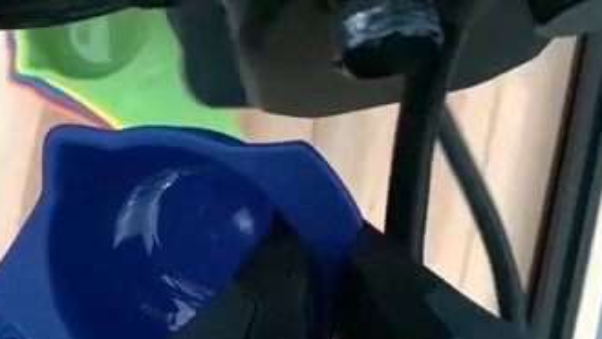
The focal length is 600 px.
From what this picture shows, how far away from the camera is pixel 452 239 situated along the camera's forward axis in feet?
1.075

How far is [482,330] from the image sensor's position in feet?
0.214

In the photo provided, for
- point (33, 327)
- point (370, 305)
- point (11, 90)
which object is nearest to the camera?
point (370, 305)

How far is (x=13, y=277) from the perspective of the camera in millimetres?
103

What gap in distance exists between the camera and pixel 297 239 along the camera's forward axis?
92 millimetres

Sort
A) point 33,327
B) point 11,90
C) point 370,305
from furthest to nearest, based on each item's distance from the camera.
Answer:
point 11,90 → point 33,327 → point 370,305

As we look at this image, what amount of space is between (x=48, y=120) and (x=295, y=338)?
11.36 inches

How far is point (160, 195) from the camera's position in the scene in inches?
4.43

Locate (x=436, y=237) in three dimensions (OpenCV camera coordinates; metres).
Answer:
(0.072, 0.036, 0.327)

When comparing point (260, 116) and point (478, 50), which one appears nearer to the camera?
point (478, 50)

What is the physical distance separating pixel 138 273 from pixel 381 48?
0.064 m

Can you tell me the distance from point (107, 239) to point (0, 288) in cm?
2.0

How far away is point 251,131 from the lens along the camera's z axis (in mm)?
320

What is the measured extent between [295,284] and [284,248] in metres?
0.012

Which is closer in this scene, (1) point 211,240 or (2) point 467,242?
(1) point 211,240

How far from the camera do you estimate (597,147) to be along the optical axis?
12.48 inches

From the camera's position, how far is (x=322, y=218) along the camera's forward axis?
0.093m

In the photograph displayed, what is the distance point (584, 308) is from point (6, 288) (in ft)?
0.986

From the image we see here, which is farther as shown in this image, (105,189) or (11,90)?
(11,90)

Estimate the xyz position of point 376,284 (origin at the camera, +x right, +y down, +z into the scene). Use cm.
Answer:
(0.9, 1.4, 7.7)

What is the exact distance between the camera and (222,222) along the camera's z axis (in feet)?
0.366

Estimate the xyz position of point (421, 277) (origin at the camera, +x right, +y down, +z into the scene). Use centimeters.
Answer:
(1.5, 1.4, 7.9)
